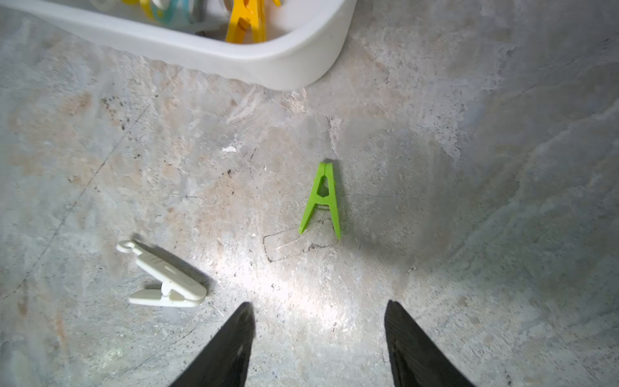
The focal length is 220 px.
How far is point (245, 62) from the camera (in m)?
0.105
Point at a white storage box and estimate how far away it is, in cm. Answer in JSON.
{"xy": [282, 63], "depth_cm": 10.5}
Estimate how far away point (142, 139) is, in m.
0.174
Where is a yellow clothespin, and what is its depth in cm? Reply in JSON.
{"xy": [239, 19], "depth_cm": 14.7}
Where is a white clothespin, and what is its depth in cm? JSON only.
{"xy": [181, 293], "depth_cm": 15.6}
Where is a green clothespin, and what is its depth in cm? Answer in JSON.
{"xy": [325, 168], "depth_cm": 15.0}
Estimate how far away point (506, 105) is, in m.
0.141
